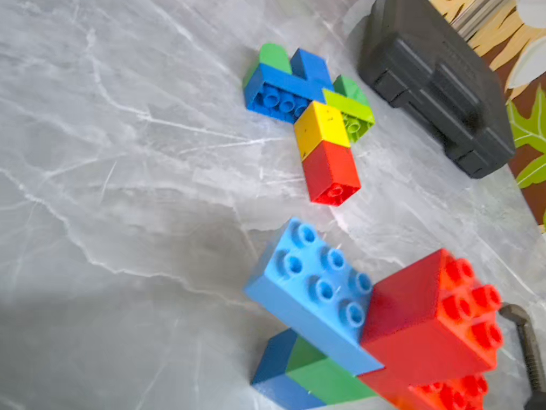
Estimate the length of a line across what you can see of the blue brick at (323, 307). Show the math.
Real size ≈ 3.5 cm
Opposite edges: (302, 336), (353, 269)
Size in the image = sqrt((353 - 302)^2 + (336 - 269)^2) = 84 px
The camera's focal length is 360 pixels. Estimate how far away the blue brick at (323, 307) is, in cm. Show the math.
Depth = focal length * real size / size in the image = 360 * 3.5 / 84 = 15.0 cm
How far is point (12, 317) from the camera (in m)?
0.163
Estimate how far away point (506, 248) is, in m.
0.500
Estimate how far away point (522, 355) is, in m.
0.412
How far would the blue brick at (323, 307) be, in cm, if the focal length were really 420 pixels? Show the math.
Depth = focal length * real size / size in the image = 420 * 3.5 / 84 = 17.5 cm
